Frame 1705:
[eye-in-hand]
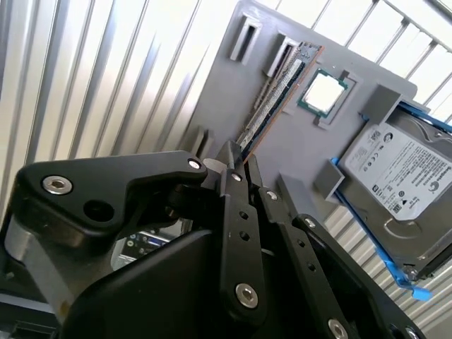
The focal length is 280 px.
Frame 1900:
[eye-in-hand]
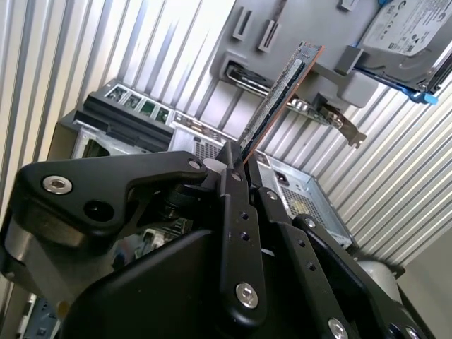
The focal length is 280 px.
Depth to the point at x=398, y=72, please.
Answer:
29.2 cm
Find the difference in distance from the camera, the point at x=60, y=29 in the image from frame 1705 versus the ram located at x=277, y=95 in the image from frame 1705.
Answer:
10.5 cm
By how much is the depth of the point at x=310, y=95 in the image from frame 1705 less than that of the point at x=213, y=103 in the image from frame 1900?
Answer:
13.8 cm
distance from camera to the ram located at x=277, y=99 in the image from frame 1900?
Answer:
13.4 cm
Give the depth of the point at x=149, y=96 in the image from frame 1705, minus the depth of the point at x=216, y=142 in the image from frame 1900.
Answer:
-10.5 cm
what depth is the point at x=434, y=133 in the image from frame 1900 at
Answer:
45.7 cm
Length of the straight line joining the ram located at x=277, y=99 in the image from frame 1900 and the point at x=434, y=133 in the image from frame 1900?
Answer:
45.6 cm
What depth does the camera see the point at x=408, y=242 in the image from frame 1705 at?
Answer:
21.4 cm
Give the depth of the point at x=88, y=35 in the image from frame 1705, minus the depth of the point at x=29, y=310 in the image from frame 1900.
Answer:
-13.9 cm
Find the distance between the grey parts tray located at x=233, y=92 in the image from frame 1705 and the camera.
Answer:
27.6 cm
